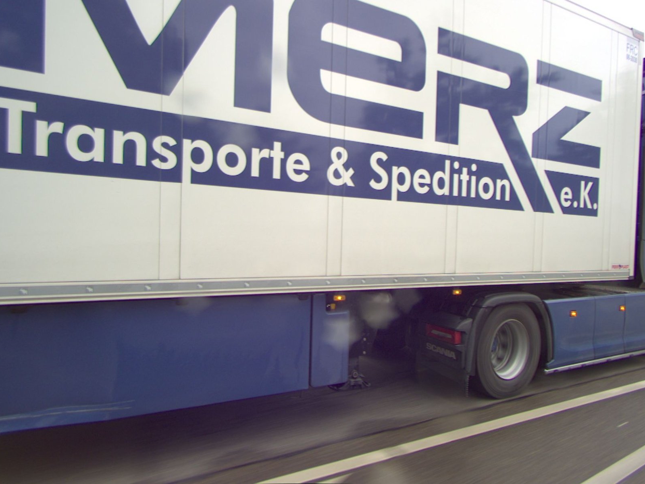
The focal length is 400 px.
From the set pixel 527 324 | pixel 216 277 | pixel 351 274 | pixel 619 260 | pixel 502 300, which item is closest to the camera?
pixel 216 277

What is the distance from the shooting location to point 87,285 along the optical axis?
7.28ft

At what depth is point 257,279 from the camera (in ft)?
9.04

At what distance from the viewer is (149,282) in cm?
238

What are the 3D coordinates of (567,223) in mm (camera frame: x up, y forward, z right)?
(193, 4404, 2648)

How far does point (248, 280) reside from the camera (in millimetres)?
2719

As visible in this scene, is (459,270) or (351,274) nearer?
(351,274)

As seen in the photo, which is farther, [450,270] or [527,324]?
[527,324]

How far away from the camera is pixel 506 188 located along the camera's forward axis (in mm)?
3847

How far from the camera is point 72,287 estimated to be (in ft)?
7.19

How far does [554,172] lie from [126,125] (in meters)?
4.09

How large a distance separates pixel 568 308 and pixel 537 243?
91cm

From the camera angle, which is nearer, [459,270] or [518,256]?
[459,270]

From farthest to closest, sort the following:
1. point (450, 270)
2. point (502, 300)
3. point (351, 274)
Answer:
1. point (502, 300)
2. point (450, 270)
3. point (351, 274)

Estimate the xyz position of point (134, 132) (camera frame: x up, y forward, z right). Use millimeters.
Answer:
(636, 2369, -1143)

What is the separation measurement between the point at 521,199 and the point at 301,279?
249cm

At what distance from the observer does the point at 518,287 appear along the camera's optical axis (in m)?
4.18

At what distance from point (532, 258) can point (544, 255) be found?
0.71 feet

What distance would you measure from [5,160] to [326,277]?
209cm

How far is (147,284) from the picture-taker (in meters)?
2.35

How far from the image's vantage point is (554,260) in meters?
4.30

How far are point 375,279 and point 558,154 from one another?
2.60 metres

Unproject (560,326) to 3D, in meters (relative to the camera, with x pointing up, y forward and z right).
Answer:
(-0.89, 4.43, 2.59)
